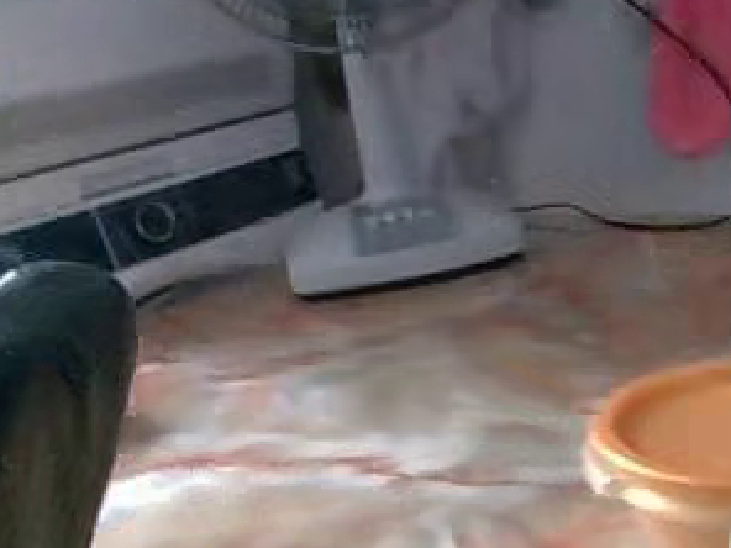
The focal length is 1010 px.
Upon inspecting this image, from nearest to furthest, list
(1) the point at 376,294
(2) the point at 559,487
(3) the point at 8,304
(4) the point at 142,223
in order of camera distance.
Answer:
(3) the point at 8,304, (2) the point at 559,487, (1) the point at 376,294, (4) the point at 142,223

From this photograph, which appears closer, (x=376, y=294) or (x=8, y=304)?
(x=8, y=304)

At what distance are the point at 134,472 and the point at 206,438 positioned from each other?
0.054m

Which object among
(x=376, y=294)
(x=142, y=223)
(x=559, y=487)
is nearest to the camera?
(x=559, y=487)

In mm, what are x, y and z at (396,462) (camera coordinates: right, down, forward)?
(17, 107, 563)

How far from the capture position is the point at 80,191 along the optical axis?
1.153 metres

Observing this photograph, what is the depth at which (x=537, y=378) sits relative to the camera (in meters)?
0.639

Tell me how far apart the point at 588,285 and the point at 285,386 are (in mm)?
267

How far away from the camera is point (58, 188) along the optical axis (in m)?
1.139

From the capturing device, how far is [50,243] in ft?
3.687

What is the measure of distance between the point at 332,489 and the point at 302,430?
0.090m

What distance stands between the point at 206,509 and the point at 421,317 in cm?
31.2

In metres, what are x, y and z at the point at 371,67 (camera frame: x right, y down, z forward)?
(0.006, -0.207, 0.992)

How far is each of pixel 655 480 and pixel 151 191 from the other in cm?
91.8

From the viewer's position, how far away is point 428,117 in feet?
3.880

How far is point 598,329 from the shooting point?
27.66 inches

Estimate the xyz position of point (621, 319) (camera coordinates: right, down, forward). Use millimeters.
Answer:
(186, 33, 716)

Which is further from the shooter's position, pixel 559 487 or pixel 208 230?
pixel 208 230

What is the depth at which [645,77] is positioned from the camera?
1047 mm

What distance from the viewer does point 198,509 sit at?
55.4 centimetres

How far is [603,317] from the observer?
0.729 m

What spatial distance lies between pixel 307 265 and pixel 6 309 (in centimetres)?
84.1
